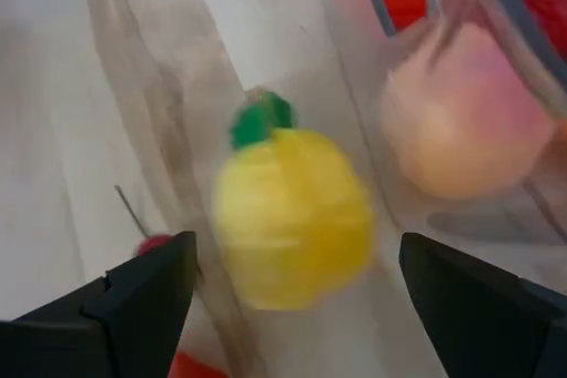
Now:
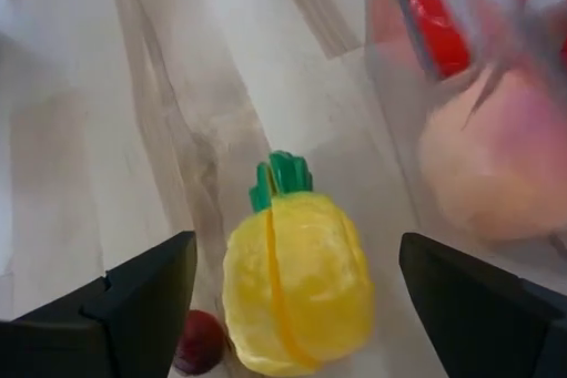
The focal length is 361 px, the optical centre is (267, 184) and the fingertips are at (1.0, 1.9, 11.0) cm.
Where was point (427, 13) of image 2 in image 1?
out of view
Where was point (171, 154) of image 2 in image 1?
[136, 86]
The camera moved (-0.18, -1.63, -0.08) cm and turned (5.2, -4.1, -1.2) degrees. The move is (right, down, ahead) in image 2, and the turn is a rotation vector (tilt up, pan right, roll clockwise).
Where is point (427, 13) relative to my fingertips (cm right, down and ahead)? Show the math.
In image 1: out of view, so can't triangulate
Depth ≈ 13.3 cm
Right of the camera = (x − centre x) × depth / focal length = (427 − 267) × 13.3 / 361 = 5.9 cm
Down from the camera = (y − centre y) × depth / focal length = (13 − 184) × 13.3 / 361 = -6.3 cm
Offset = (right, down, depth) − fingertips = (5.9, -6.3, 13.3) − (1.0, 1.9, 11.0) = (4.9, -8.2, 2.3) cm
Between the fingers? no
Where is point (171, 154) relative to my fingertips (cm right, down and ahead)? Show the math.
In image 1: (136, 86)
Lens distortion: small
Without the rotation = (136, 86) rotated by (-5.2, 4.1, 1.2) degrees = (168, 120)
Parallax in y = 120 − 154 = -34 px
Pixels from centre = 120 − 184 = -64 px
Depth = (focal length × move down − pixels from centre × move ahead) / parallax = (361 × (-1.63) − (-64) × (-0.08)) / (-34) = (-588.43 − 5.12) / (-34) = -593.55 / (-34) = 17.5 cm
Right of the camera = (x − centre x) × depth / focal length = (171 − 267) × 17.5 / 361 = -4.7 cm
Down from the camera = (y − centre y) × depth / focal length = (154 − 184) × 17.5 / 361 = -1.5 cm
Offset = (right, down, depth) − fingertips = (-4.7, -1.5, 17.5) − (1.0, 1.9, 11.0) = (-5.7, -3.4, 6.5) cm
Between the fingers? no
